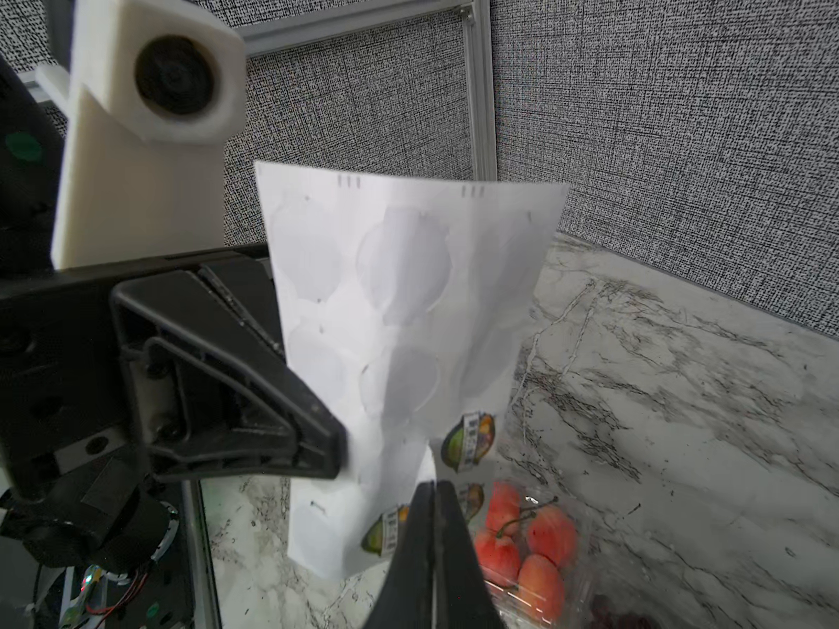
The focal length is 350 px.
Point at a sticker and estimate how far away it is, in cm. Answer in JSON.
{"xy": [468, 442], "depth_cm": 10.5}
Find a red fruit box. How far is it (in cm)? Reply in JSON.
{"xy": [530, 527], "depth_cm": 31.4}
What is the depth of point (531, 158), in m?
0.77
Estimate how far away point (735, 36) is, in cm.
42.6
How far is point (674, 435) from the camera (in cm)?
39.1
